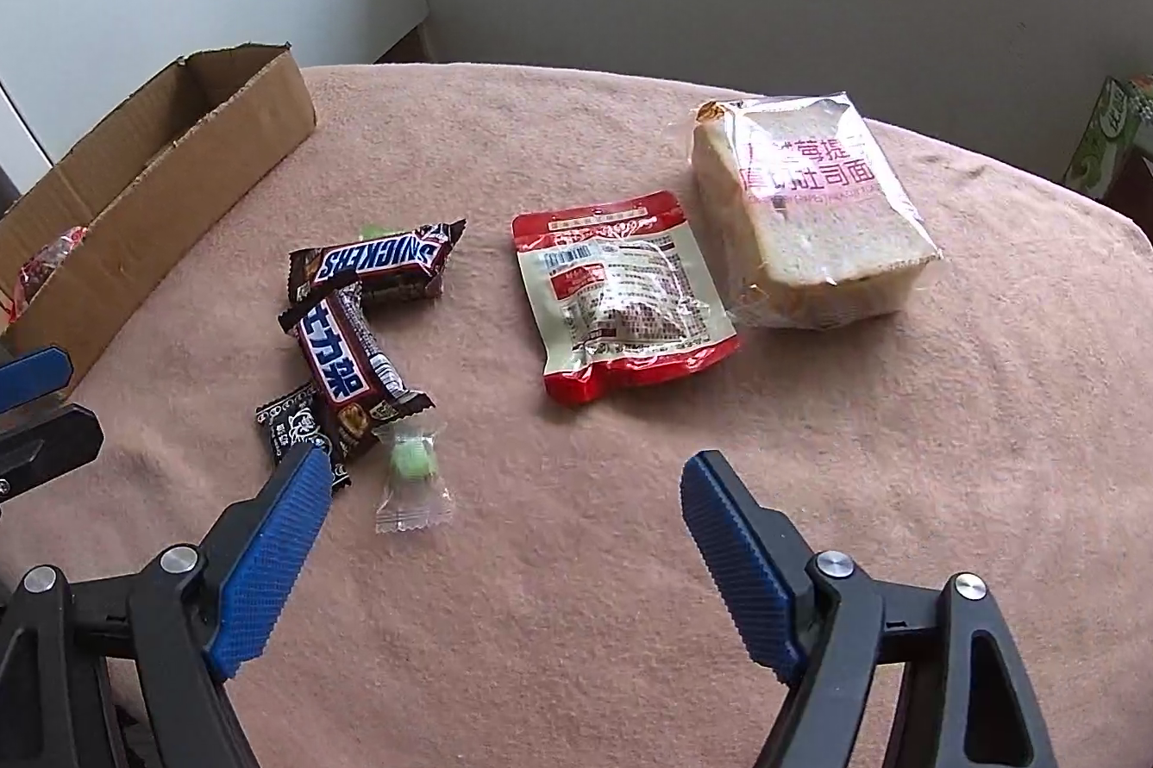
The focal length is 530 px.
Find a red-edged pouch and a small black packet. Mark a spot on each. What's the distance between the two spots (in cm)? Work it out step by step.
Red-edged pouch: at (620, 302), depth: about 19.4 cm
Small black packet: at (297, 427), depth: about 18.8 cm
Difference in the image plane: about 13.1 cm
Depth difference = 19.4 - 18.8 = 0.6 cm
Total distance = sqrt(difference in the image plane^2 + depth difference^2) = sqrt(13.1^2 + 0.6^2) = 13.1 cm
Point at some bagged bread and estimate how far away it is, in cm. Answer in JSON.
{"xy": [810, 208], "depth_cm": 18.3}
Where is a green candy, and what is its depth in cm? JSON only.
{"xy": [413, 466], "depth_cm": 17.2}
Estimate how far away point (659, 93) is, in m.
0.301
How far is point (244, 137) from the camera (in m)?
0.288
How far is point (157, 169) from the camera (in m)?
0.239
